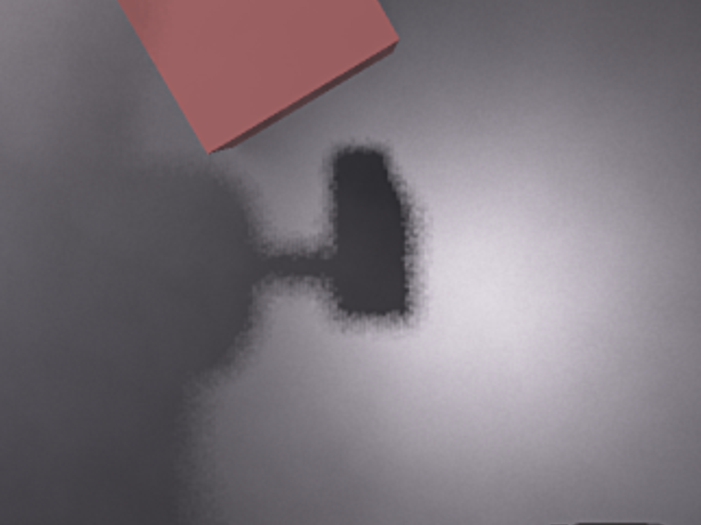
I need to know: is the block at (249, 1) over 0.3 meters from the camera? Return JSON.
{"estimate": false}
From where this photo was taken, how far away is the surface at (107, 20)? (Unit: m) Return JSON.
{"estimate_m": 0.240}
how far apart the surface at (551, 493) and the block at (249, 1)
(Unit: m) Return JSON.
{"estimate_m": 0.139}
The surface at (551, 493) closer than 0.1 meters to the lens? Return JSON.
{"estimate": false}
Give the depth of the surface at (486, 90) relative to the camera. (Unit: m) Return JSON.
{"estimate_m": 0.242}
In this picture, how far from the camera is the surface at (595, 210)? (Unit: m) Return JSON.
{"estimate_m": 0.246}
Estimate the camera's range to the surface at (55, 519). (Unit: m) Return JSON.
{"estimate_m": 0.258}
Distance of the surface at (604, 142) from the lens? (Unit: m) Return JSON.
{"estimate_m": 0.243}
